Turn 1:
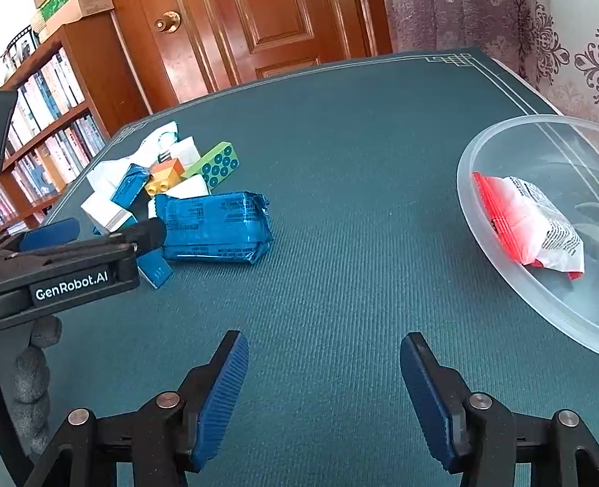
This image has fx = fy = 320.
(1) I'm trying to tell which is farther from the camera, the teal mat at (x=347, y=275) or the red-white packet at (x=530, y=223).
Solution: The teal mat
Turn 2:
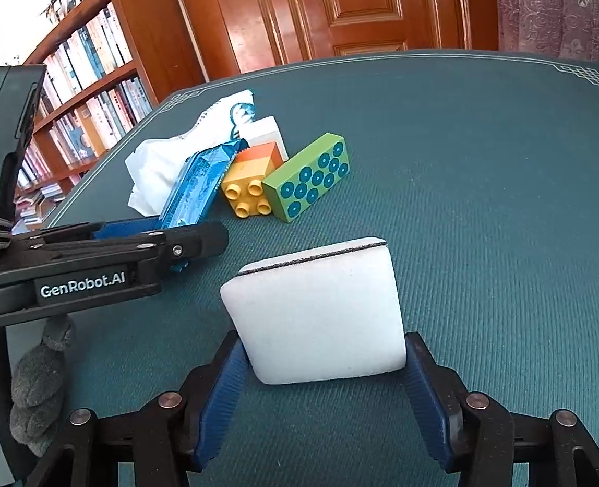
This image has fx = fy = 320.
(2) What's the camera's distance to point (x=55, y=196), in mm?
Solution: Roughly 1251 millimeters
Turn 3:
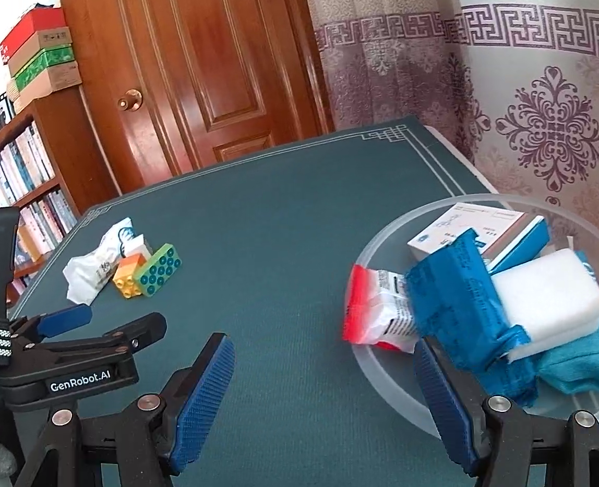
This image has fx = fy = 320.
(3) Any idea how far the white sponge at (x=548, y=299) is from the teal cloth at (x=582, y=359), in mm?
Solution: Roughly 45 millimeters
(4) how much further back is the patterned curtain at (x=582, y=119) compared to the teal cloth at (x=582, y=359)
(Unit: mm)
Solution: Roughly 104 millimeters
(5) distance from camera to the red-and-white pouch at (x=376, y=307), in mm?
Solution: Roughly 180 millimeters
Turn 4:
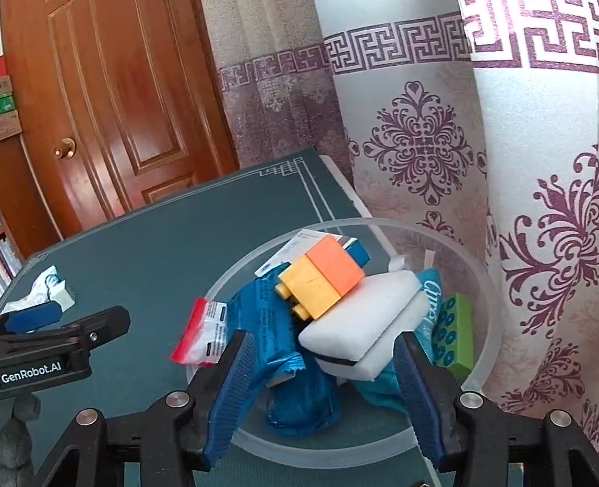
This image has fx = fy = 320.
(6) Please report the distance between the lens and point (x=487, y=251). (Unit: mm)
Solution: Roughly 192 millimeters
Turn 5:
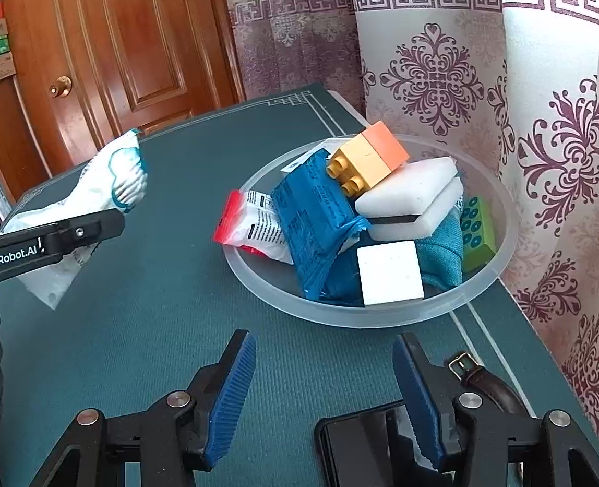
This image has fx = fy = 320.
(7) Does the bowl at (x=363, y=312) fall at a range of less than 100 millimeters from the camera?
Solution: Nope
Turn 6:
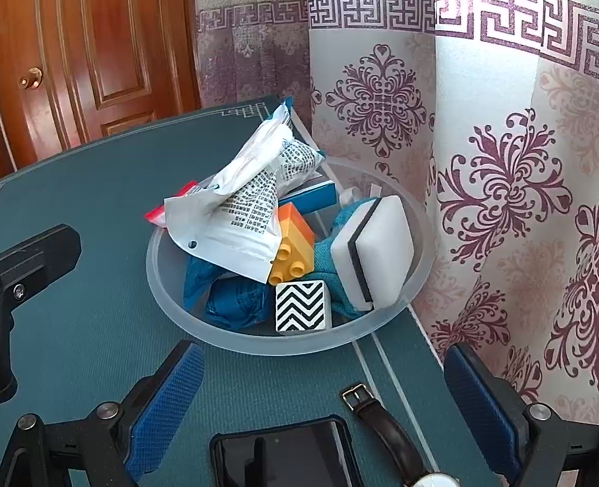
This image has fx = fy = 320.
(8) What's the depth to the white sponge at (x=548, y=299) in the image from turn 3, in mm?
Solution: Roughly 122 millimeters
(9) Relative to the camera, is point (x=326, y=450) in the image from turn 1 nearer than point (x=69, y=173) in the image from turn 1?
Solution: Yep
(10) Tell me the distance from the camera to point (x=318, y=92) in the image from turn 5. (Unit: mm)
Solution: Roughly 572 millimeters
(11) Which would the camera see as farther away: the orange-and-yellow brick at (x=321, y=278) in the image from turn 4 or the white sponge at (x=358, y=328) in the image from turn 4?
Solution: The orange-and-yellow brick
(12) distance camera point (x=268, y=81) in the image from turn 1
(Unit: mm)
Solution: Roughly 528 millimeters
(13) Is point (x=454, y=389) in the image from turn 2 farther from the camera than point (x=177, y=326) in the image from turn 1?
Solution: Nope
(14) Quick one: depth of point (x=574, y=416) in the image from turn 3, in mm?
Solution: Roughly 54 millimeters
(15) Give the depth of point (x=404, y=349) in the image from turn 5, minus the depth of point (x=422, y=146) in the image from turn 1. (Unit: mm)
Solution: -172 millimeters
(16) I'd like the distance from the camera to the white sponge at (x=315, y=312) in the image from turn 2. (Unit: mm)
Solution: Roughly 104 millimeters
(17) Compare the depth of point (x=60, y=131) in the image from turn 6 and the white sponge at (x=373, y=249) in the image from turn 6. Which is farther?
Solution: Point (x=60, y=131) in the image from turn 6
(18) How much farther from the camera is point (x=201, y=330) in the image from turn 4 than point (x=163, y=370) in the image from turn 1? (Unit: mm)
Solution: 29 millimeters
